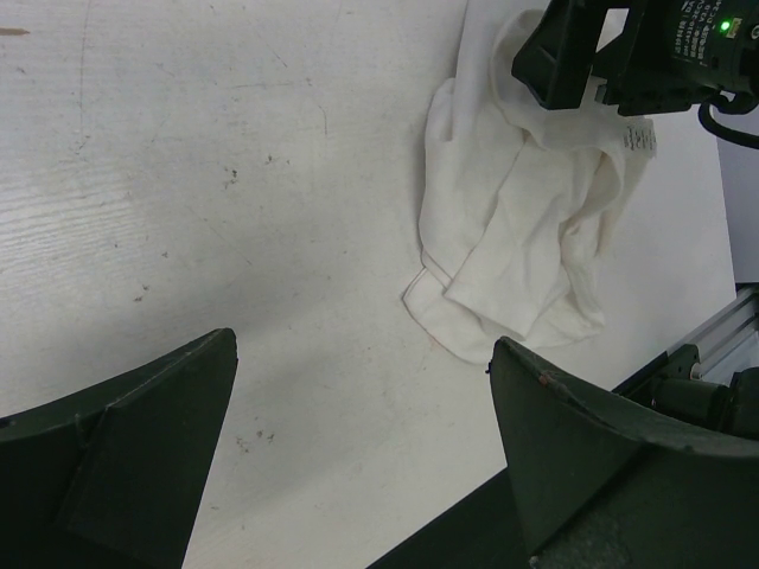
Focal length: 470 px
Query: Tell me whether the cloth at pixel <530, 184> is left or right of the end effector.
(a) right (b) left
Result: (a) right
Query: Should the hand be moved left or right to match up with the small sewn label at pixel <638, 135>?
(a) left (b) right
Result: (b) right
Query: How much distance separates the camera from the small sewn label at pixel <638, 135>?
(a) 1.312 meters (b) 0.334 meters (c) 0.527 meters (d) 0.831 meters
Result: (b) 0.334 meters
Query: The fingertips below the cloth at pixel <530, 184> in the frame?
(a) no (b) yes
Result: (b) yes
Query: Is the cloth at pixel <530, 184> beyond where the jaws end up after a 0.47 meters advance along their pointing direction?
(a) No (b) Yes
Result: (a) No
